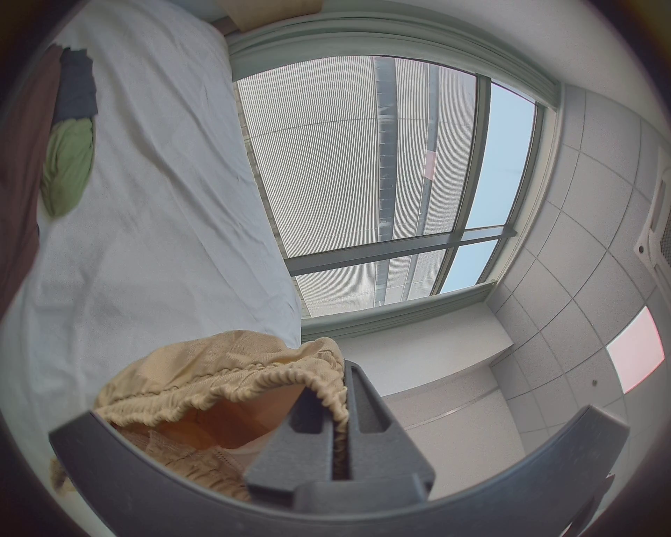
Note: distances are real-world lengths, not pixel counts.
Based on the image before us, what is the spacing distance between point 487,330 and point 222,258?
9.764 feet

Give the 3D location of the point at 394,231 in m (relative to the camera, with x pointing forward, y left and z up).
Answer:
(1.516, -0.516, 0.327)

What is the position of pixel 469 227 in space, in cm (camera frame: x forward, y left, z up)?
(161.3, -142.3, 43.3)

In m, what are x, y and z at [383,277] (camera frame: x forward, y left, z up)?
(1.722, -0.470, -0.087)

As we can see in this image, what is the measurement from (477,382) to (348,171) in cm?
333.9

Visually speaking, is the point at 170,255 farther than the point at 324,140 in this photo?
No

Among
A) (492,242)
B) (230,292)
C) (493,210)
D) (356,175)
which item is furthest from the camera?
(492,242)

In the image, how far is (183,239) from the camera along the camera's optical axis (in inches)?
13.74

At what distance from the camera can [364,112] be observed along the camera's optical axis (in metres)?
0.87

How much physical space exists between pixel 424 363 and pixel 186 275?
227.9cm

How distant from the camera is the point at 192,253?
37.6cm

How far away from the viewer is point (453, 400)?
1.95 meters

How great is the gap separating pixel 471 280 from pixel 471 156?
1693mm

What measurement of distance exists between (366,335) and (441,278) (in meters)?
1.12

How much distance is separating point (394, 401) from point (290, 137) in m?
2.76

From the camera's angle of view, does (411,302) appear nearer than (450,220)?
No

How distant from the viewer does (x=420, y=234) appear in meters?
1.58

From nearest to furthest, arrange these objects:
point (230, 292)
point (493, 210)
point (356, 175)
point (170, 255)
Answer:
point (170, 255), point (230, 292), point (356, 175), point (493, 210)

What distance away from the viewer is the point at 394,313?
1.94 meters

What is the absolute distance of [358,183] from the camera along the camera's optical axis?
1.18 metres

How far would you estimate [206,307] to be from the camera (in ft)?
1.31

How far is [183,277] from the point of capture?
13.27 inches

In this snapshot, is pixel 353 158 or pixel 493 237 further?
pixel 493 237
